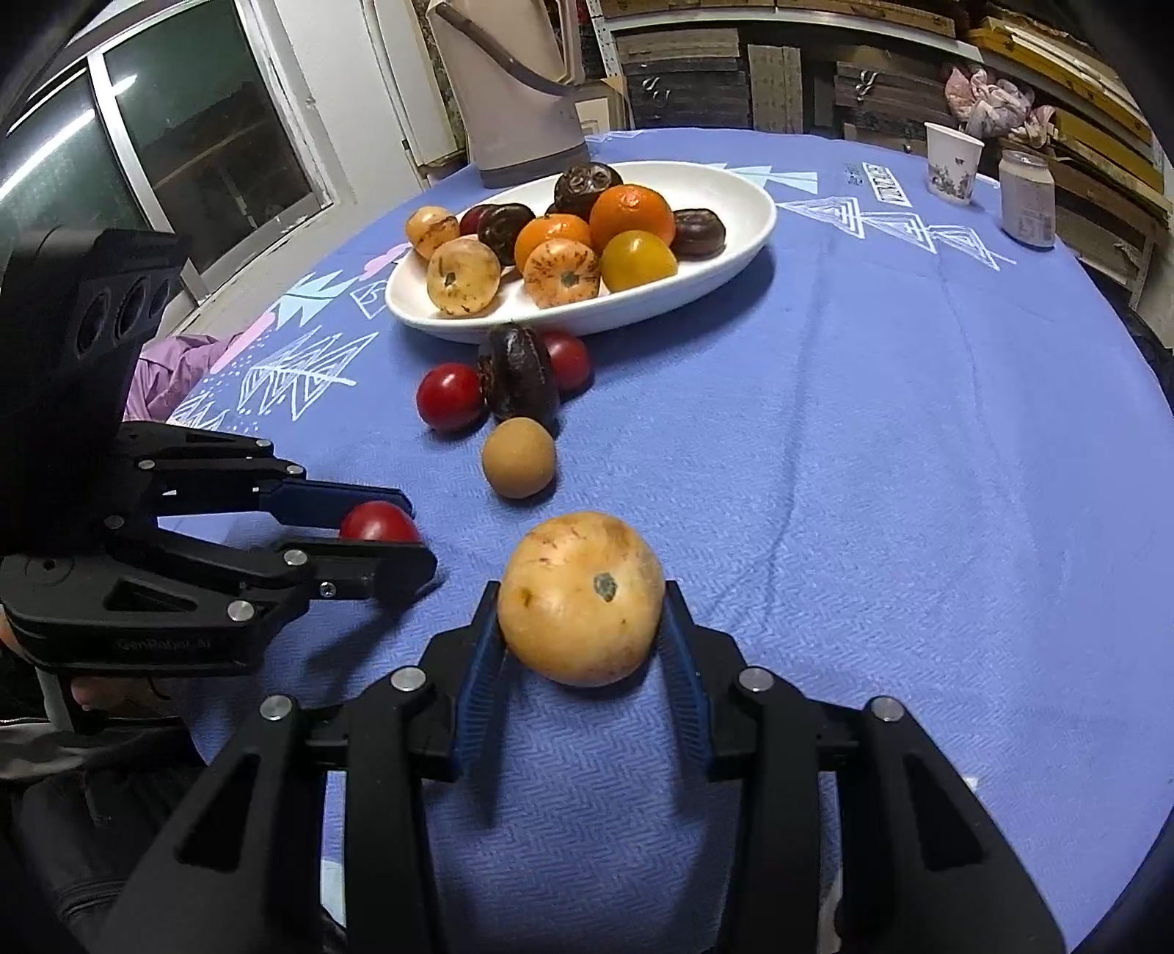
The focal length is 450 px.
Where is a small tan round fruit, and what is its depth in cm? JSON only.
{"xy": [580, 597], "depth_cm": 9.7}
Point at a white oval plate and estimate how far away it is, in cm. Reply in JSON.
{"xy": [748, 213], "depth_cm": 23.7}
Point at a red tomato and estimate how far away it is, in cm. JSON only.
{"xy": [376, 518], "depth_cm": 14.2}
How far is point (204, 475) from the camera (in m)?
0.120
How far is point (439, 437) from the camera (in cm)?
20.0
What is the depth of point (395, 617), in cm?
14.6
